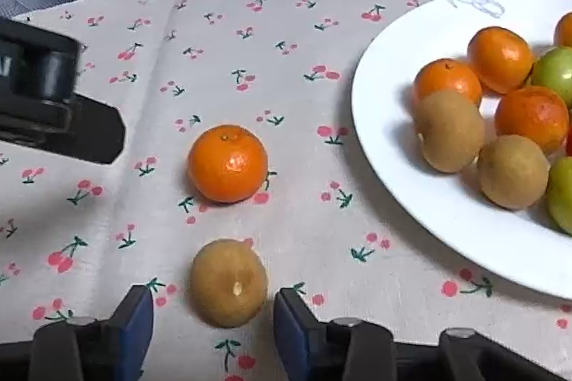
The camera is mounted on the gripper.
Operator: In terms of width, is the brown round fruit at pixel [227, 288] smaller than 5 cm? Answer yes or no.
Robot: Yes.
Operator: From the kiwi at pixel [447, 122], is the brown round fruit at pixel [227, 288] down or up in the frame?
Robot: Down.
Operator: In this photo, which way must the orange at pixel [227, 163] travel vertically to reach the brown round fruit at pixel [227, 288]: up or down?
Robot: Down.
Operator: Give the horizontal direction the kiwi at pixel [447, 122] has to move in to be centred in the image.
Robot: Left.
Operator: Is the orange at pixel [227, 163] over 2 cm across? Answer yes or no.
Robot: Yes.
Operator: Horizontally in the photo, is the path from the kiwi at pixel [447, 122] to the brown round fruit at pixel [227, 288] to the right or to the left?
Robot: Left.
